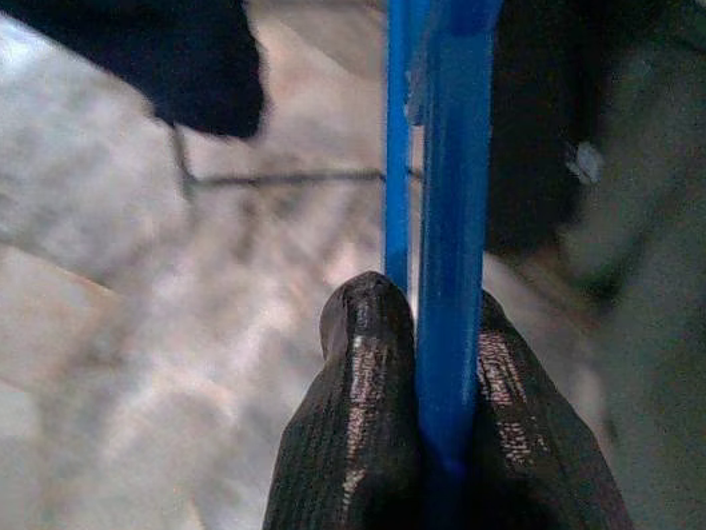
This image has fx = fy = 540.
Please tell me whether the point at 330,369 or the point at 574,275 is farther from the camera.
That would be the point at 574,275.

Distance from the point at 578,310 to the point at 202,313?
It's about 64.1cm.

In terms of depth, which comes first from the camera: the point at 583,375 or the point at 355,406?
The point at 355,406 is closest.

Check whether the distance from the camera to the point at 194,281 is below 50cm. (Y/N)
N.

